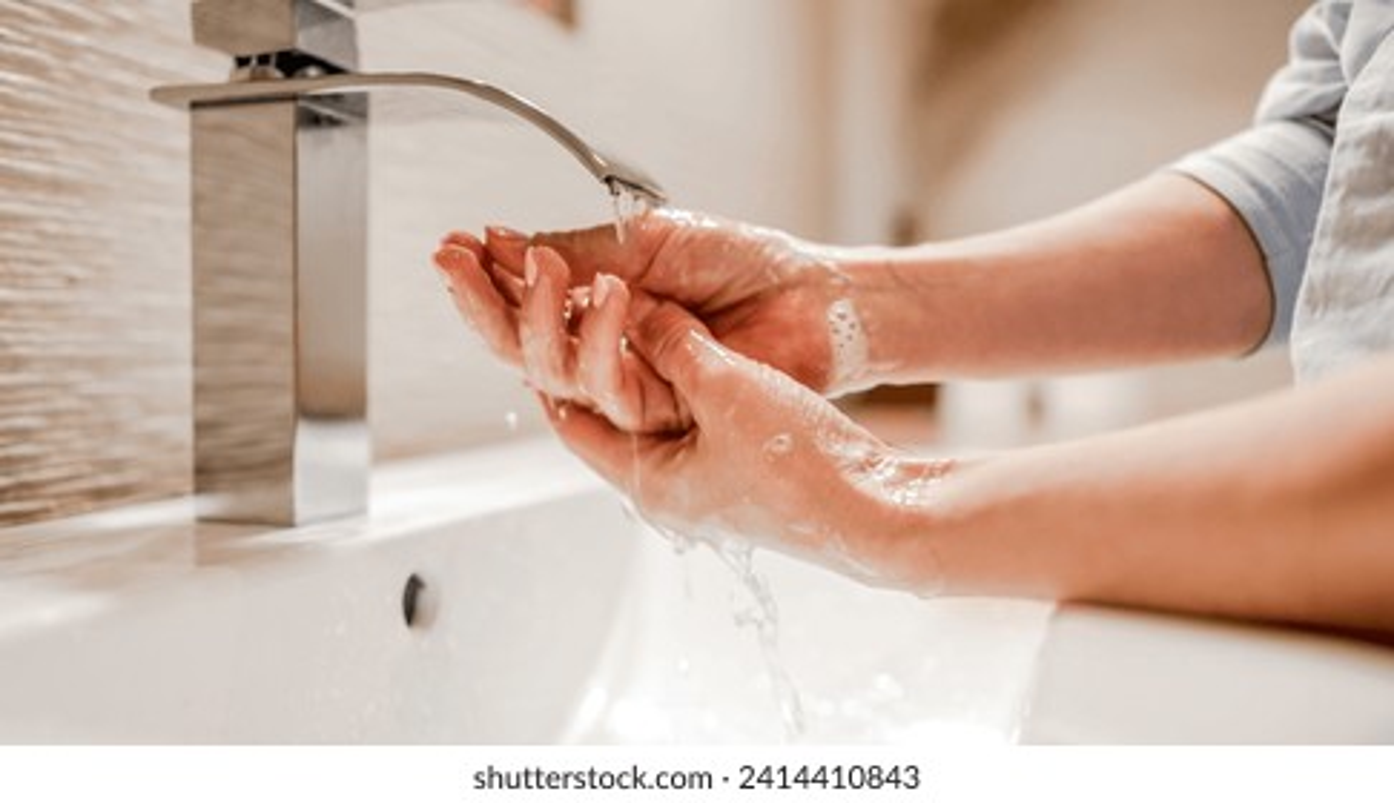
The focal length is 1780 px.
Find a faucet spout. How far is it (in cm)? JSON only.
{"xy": [437, 84], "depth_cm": 66.1}
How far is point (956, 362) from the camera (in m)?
0.859
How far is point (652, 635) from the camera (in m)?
0.888
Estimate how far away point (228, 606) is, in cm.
63.1
